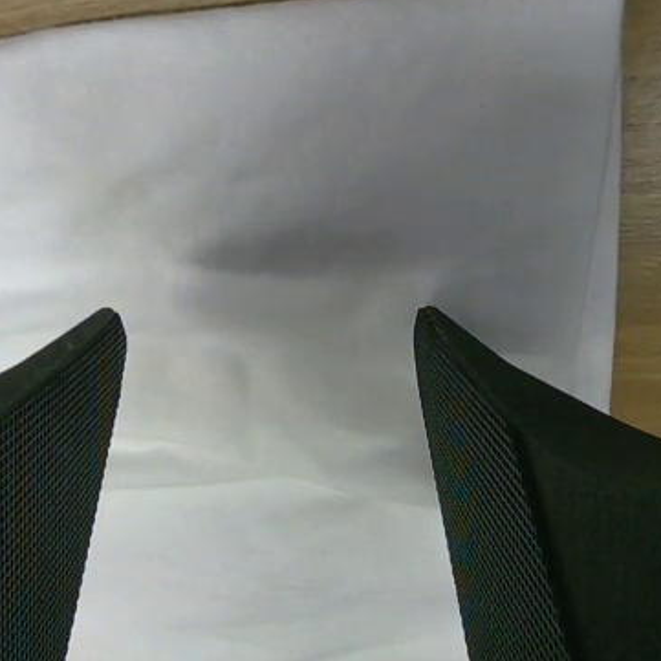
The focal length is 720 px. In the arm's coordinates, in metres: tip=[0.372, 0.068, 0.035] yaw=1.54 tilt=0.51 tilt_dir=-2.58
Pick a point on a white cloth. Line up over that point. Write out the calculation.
White cloth: at (266, 180)
Going straight down, the gripper lands at: (292, 278)
Offset right in the image ≈ -0.006 m
Offset up in the image ≈ 0.024 m
Image right, in the arm's axes = (cos(yaw), sin(yaw)) = (cos(1.54), sin(1.54)) = (0.031, 1.000)
Image up, in the arm's axes = (-sin(yaw), cos(yaw)) = (-1.000, 0.031)
Move = offset right * image right + offset up * image up = -0.006 * (0.031, 1.000) + 0.024 * (-1.000, 0.031) = (-0.024, -0.005) m
Goal = tip + move = (0.372, 0.068) + (-0.024, -0.005) = (0.348, 0.063) m
Distance to move = sqrt((-0.024)^2 + (-0.005)^2) = 0.025 m
Lined up before the move (within 0.02 m)? 0.025 >= 0.02, so no
